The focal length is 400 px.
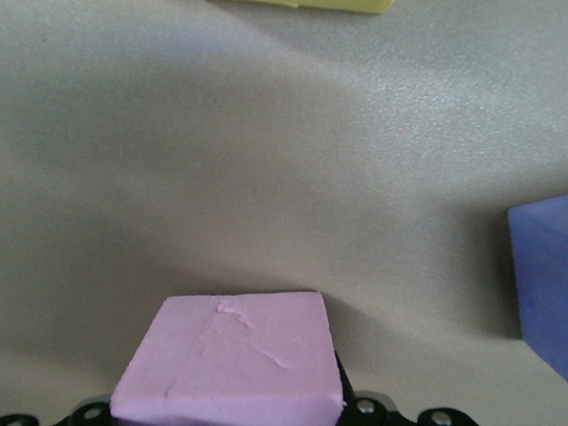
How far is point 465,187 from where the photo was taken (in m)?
0.151

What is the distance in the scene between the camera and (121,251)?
15.8cm

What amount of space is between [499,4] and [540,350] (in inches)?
4.91

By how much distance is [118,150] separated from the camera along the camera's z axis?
5.82 inches

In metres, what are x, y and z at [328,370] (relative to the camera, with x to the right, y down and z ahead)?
(0.013, 0.045, 0.113)

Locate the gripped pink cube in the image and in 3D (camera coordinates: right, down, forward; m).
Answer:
(225, 384), at (-0.016, 0.047, 0.108)

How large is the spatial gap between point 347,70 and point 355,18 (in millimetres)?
17

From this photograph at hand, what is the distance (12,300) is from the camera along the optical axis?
0.164 metres

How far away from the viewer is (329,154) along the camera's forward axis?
14.8 cm

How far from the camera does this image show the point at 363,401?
11.3cm

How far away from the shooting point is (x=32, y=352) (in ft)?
0.558

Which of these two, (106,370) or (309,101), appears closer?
(309,101)

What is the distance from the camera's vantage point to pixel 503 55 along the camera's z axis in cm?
13.9

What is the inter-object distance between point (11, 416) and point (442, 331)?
152mm

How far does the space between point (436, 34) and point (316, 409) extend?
0.409 feet

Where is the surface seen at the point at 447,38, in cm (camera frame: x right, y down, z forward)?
(5.5, -5.9, 13.8)

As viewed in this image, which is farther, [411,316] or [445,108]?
[411,316]
